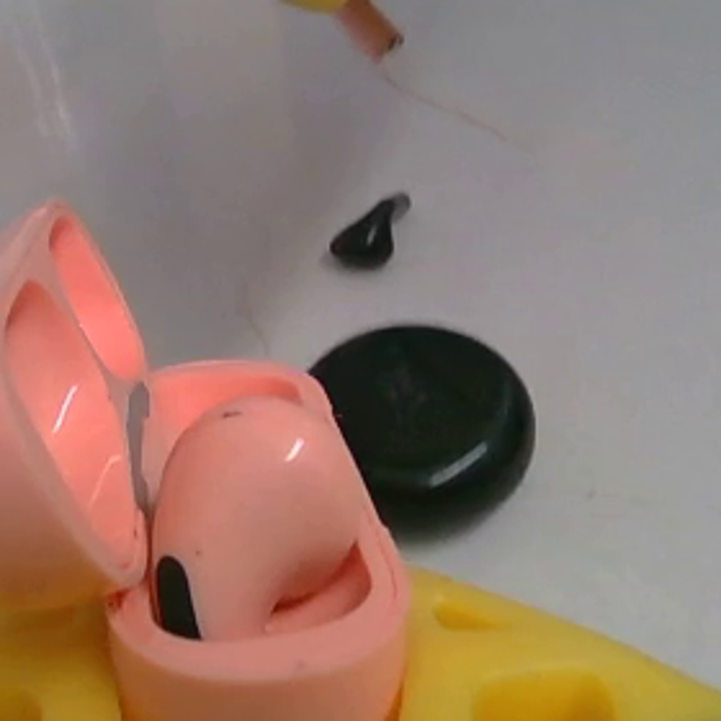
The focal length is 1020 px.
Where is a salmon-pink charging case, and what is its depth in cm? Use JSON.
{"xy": [16, 457], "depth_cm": 5.8}
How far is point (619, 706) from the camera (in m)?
0.064
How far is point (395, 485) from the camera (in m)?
0.189
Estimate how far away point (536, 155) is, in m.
0.295
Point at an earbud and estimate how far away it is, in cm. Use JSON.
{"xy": [261, 503], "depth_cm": 6.9}
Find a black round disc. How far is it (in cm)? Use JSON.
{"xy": [433, 408], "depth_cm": 19.9}
